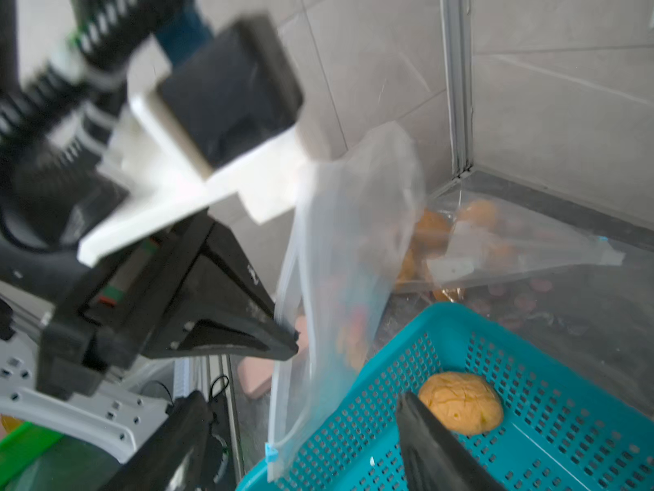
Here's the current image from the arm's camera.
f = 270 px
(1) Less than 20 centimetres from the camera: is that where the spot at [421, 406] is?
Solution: Yes.
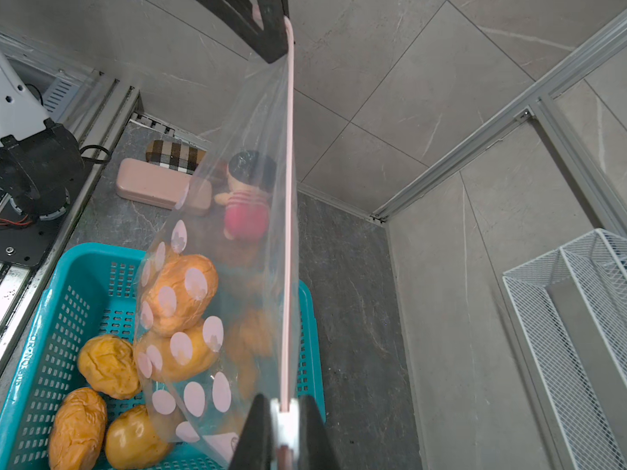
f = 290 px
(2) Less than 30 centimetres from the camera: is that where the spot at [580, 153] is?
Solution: No.
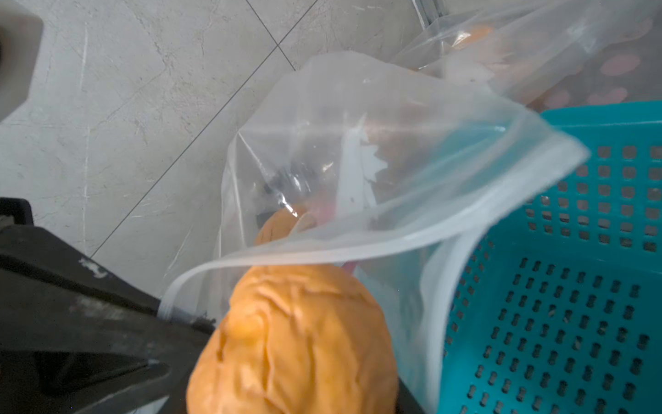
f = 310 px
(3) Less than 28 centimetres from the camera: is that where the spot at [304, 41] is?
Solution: No.
